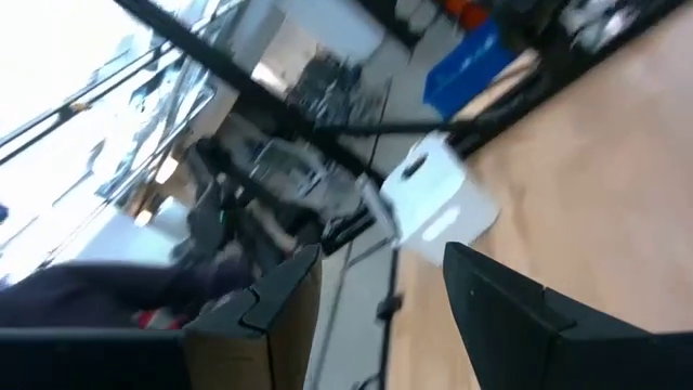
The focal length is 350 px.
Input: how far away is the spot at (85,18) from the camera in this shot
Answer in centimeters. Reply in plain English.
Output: From where the picture was taken, the spot at (85,18) is about 317 cm away.
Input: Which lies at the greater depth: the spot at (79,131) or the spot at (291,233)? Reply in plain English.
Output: Between the spot at (79,131) and the spot at (291,233), the one lying at greater depth is the spot at (79,131).
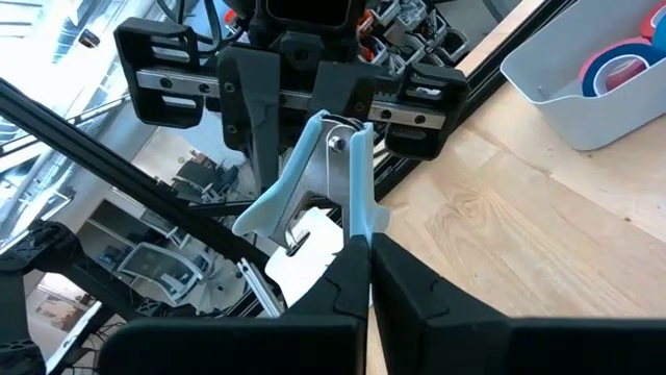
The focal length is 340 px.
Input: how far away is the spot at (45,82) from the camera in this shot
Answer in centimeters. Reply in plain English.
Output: From where the picture was taken, the spot at (45,82) is about 339 cm away.
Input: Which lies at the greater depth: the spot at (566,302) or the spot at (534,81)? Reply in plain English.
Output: Between the spot at (566,302) and the spot at (534,81), the one lying at greater depth is the spot at (534,81).
